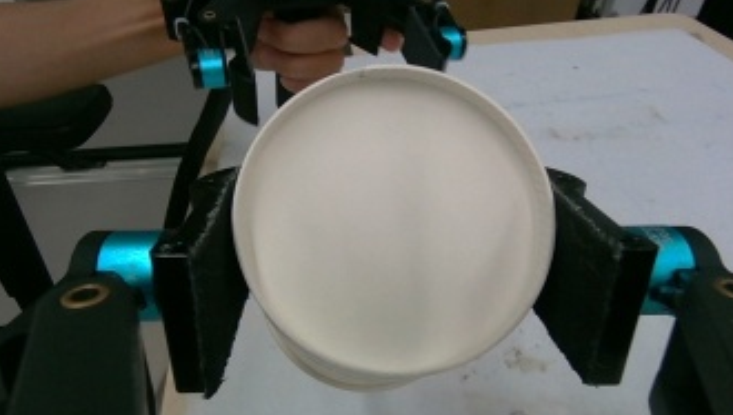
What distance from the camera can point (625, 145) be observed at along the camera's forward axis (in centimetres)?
39.8

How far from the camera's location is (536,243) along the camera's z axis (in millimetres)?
93

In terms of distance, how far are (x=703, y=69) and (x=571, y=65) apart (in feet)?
0.40

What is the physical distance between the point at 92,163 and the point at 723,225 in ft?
5.23

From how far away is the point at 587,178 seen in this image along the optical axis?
367 mm

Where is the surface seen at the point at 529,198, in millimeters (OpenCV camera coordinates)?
(32, -2, 96)

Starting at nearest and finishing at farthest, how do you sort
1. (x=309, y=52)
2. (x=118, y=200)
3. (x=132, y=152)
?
(x=309, y=52) < (x=118, y=200) < (x=132, y=152)

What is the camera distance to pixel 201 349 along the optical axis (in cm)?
7.9

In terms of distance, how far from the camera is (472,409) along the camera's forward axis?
9.16 inches

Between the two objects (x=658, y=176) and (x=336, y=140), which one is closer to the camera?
(x=336, y=140)

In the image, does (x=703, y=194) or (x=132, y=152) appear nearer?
(x=703, y=194)

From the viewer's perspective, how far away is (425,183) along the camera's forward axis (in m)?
0.10

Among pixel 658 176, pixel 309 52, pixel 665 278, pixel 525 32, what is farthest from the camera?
pixel 525 32

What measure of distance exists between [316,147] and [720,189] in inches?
14.39

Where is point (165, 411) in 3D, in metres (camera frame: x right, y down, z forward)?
(-0.101, 0.103, 0.233)

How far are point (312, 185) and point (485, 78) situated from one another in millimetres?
436

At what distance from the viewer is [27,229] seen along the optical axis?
1.632ft

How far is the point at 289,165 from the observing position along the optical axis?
0.09m

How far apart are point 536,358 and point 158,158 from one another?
1.44 meters

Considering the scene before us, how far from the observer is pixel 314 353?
0.09m

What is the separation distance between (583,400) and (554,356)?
2.6 centimetres

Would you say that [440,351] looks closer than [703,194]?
Yes

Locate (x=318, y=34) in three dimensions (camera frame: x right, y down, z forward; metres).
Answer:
(-0.025, -0.089, 0.252)
